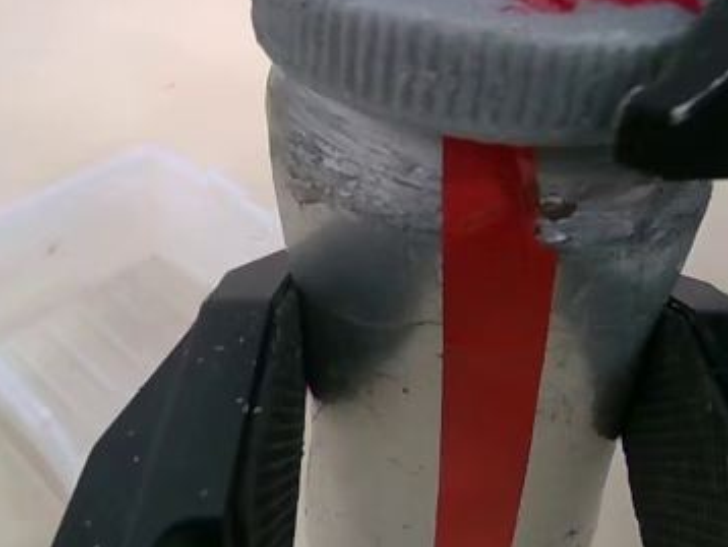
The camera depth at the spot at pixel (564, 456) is 8.5 centimeters.
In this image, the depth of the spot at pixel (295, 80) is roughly 6.7 centimeters.
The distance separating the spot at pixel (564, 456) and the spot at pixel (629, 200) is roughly 3.3 centimeters.
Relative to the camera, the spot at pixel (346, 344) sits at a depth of 8.1 centimeters.
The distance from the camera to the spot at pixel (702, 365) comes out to 7.2 centimeters.
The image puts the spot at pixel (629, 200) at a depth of 6.4 centimeters.
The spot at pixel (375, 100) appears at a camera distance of 6.1 centimeters.
